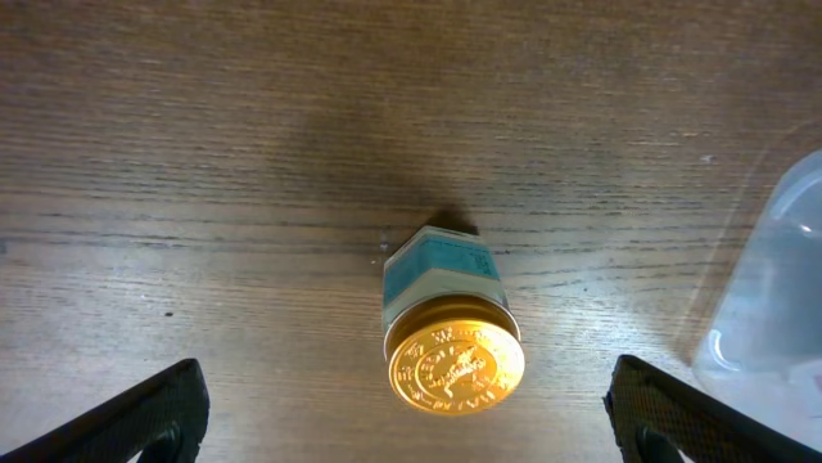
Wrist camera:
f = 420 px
**Question:** how much distance between gripper fingers and the container near column 452, row 349
Use cm.
**Answer:** 2.1 centimeters in a straight line.

